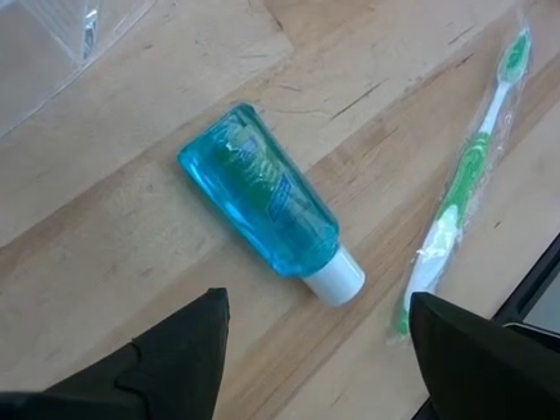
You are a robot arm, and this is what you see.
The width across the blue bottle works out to 1.3 inches.
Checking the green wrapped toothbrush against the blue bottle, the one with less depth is the blue bottle.
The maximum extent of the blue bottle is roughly 3.5 inches.
